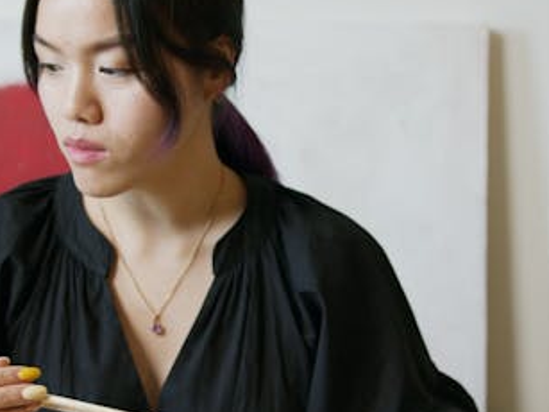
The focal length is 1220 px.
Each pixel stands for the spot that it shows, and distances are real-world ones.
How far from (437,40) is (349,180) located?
0.90 feet

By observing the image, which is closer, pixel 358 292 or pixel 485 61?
pixel 358 292

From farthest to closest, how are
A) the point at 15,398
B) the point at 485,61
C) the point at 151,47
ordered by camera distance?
the point at 485,61, the point at 151,47, the point at 15,398

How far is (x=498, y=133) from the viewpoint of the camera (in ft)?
6.90

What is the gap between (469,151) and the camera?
2061 mm

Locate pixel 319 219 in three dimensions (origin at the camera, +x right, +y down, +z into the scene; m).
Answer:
(0.05, 0.02, 1.46)

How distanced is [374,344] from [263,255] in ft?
0.55

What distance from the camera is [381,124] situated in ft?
6.77

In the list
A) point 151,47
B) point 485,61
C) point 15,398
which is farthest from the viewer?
point 485,61

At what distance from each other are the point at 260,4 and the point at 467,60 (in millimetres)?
364

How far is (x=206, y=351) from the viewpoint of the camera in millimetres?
1351

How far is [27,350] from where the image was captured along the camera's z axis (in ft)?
4.51

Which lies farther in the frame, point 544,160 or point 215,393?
point 544,160

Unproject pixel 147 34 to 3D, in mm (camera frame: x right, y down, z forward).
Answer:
(-128, -171, 1229)

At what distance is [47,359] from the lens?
4.46 ft

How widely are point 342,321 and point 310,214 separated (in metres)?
0.16

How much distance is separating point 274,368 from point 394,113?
2.62 feet

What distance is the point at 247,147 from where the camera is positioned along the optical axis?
1561mm

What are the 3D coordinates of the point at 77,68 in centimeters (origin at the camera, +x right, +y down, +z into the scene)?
(-20, -14, 122)

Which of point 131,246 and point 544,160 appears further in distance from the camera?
point 544,160

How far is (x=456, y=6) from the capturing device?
2.10 m

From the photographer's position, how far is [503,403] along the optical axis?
7.00 feet

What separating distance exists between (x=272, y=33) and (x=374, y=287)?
76cm
